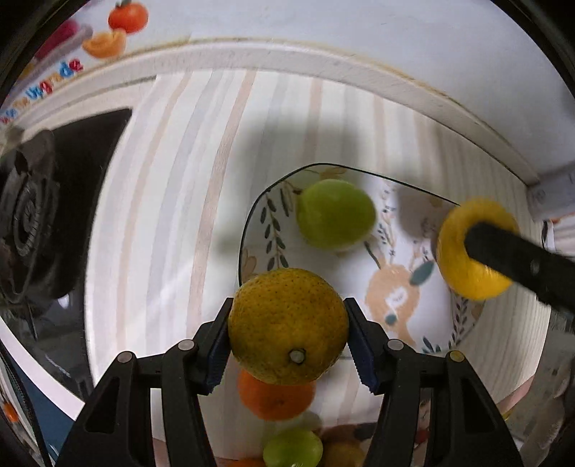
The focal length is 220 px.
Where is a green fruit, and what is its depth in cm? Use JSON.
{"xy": [336, 213], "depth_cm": 14.2}
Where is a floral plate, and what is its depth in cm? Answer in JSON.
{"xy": [392, 274], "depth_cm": 19.3}
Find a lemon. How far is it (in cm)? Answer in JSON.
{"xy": [288, 325], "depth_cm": 7.8}
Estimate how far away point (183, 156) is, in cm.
19.1
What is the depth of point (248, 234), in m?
0.163
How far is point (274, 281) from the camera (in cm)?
9.2
